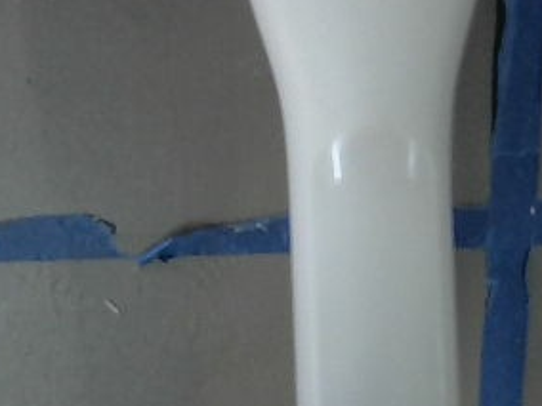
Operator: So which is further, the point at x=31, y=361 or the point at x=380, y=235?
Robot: The point at x=31, y=361.
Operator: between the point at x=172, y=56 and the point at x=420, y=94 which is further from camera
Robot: The point at x=172, y=56.
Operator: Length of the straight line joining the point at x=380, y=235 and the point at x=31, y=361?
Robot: About 104 mm.
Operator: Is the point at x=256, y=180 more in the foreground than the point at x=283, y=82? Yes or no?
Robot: No.
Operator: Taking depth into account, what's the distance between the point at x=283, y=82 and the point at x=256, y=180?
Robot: About 56 mm.
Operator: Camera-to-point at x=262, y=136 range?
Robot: About 180 mm.
